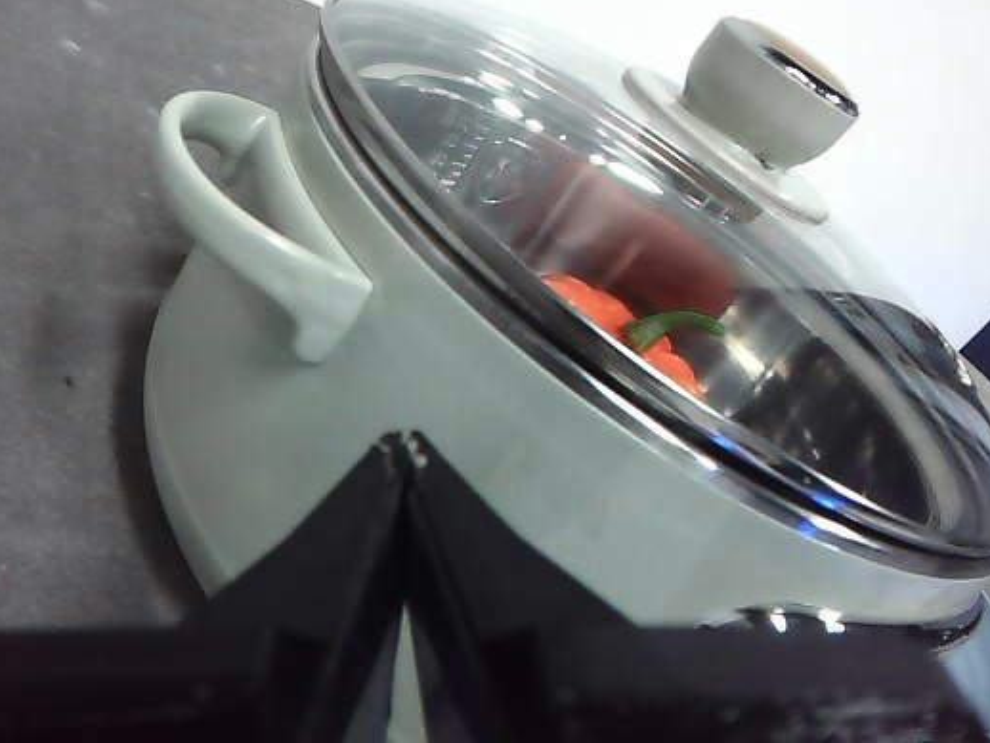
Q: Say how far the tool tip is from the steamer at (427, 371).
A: Roughly 5.0 centimeters
